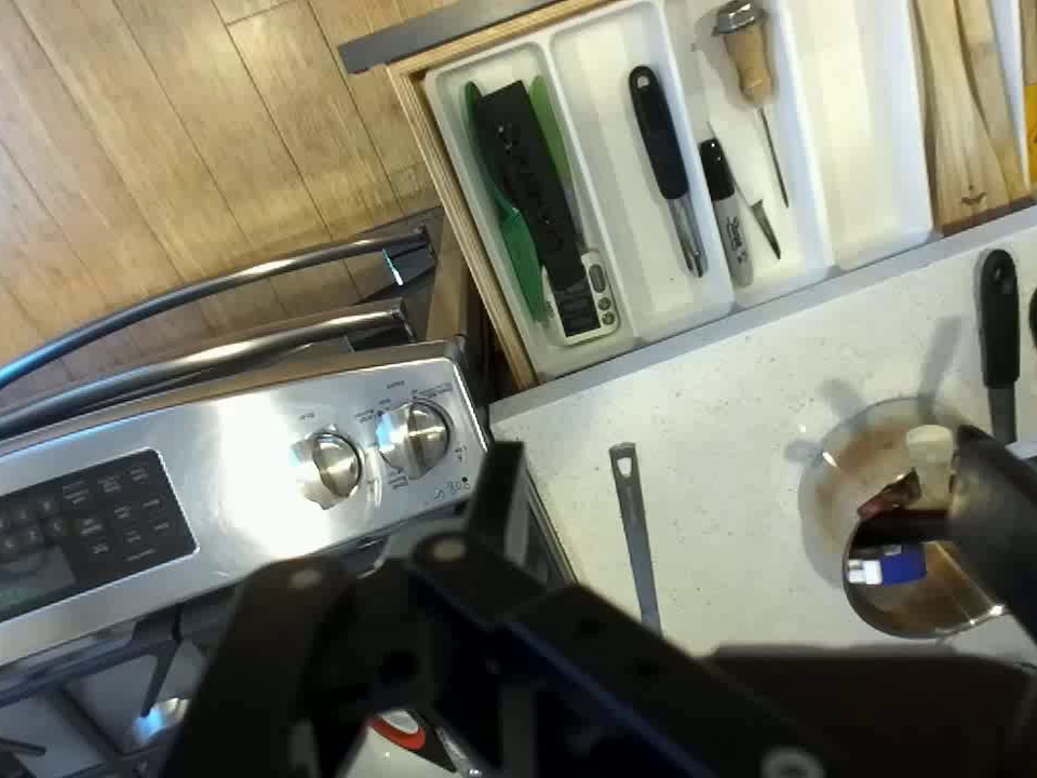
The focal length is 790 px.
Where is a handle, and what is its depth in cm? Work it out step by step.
Pixel: (646, 90)
Edges: (639, 66), (676, 198)
Size in pixels = sqrt((676 - 639)^2 + (198 - 66)^2) = 137 px
Physical size: about 11.2 cm
Distance from the camera = focal length * physical size / size in pixels = 790 * 11.2 / 137 = 64.6 cm
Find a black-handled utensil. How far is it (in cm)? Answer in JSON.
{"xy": [996, 271], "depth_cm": 59.9}
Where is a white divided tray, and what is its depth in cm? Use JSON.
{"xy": [588, 50], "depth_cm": 64.7}
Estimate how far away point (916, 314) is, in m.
0.619
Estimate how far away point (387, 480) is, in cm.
58.7
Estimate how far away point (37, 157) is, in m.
1.328
